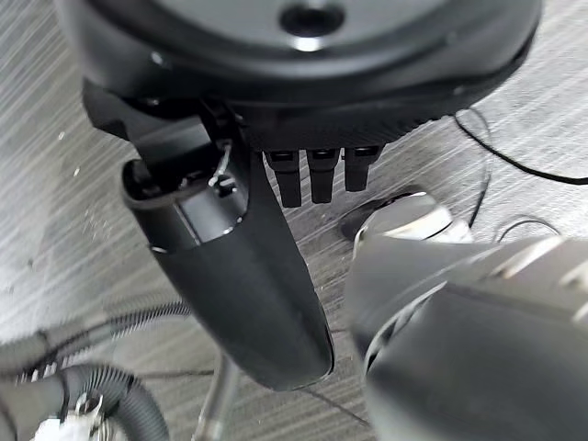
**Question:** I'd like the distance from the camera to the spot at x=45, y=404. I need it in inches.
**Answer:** 8.5 inches

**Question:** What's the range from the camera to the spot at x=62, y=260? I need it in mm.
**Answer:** 796 millimeters

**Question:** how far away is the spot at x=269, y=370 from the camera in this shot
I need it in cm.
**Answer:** 8.9 centimeters

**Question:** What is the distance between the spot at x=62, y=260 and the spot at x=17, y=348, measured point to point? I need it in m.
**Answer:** 0.693 meters

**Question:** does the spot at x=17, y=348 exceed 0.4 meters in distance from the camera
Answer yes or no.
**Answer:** no

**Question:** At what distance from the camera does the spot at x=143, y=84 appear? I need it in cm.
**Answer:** 4.6 centimeters

